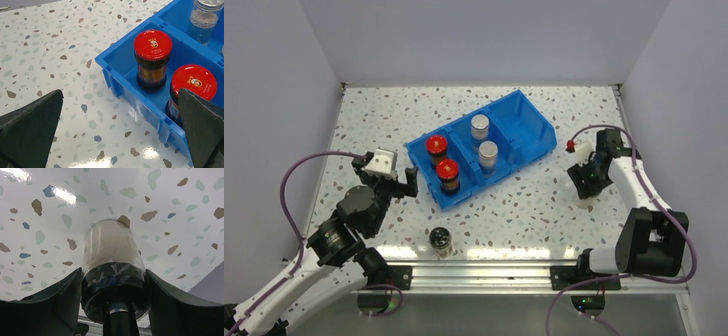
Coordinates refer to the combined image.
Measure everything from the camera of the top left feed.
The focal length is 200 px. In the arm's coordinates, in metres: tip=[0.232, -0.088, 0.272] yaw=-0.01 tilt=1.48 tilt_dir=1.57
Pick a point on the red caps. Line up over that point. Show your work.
Red caps: at (152, 46)
Spot straight below the gripper: (136, 158)
Offset right in the image: about 0.037 m
Offset up in the image: about 0.150 m
Image right, in the arm's axes = (cos(yaw), sin(yaw)) = (cos(-0.01), sin(-0.01)) = (1.000, -0.010)
Image up, in the arm's axes = (-sin(yaw), cos(yaw)) = (0.010, 1.000)
Move = offset right * image right + offset up * image up = 0.037 * (1.000, -0.010) + 0.150 * (0.010, 1.000) = (0.038, 0.150) m
Goal = tip + move = (0.232, -0.088) + (0.038, 0.150) = (0.270, 0.062) m
Length of the move = sqrt(0.038^2 + 0.150^2) = 0.155 m
Lined up to begin with (within 0.02 m)? 0.155 >= 0.02, so no
